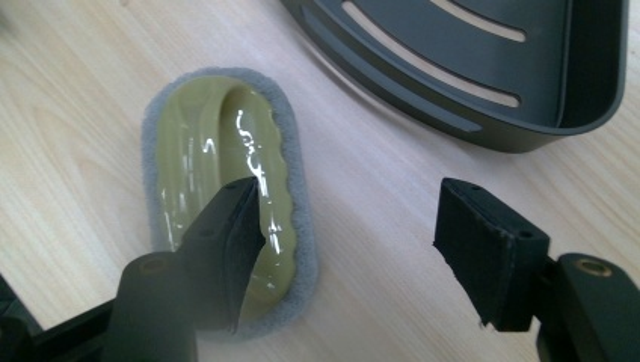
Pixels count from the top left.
Camera-to-point (50, 142) range? Give it in cm. Answer in JSON. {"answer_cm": 18.9}
How much distance separates the camera from point (513, 163)? Give it in cm. Answer in JSON. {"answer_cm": 18.4}
How far from the scrubber near (203, 150) is point (513, 163)? Give it in cm. Answer in JSON. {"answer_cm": 16.5}
Which is closest to the camera between the caddy near (483, 83) and point (228, 89)? Answer in JSON. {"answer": "point (228, 89)"}
How far away from the viewer does the scrubber near (203, 150) sit? Give it in cm. Answer in JSON. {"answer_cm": 14.0}
What distance separates point (138, 44) from the camera? Give it in cm. Answer in JSON. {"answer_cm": 19.5}
whether point (47, 240) is farther from the viewer than point (520, 231)
Answer in JSON. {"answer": true}
